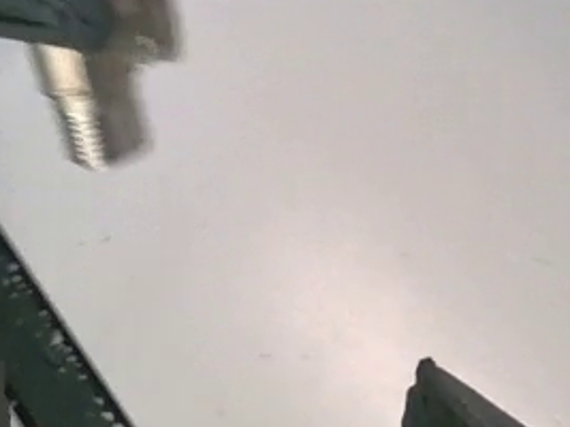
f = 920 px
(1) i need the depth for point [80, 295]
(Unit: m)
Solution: 0.392m
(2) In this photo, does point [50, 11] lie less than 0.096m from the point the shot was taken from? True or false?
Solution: false
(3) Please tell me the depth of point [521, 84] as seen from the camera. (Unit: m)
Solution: 0.290m
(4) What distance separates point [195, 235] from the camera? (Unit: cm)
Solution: 35.8cm
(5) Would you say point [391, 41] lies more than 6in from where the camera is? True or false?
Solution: true
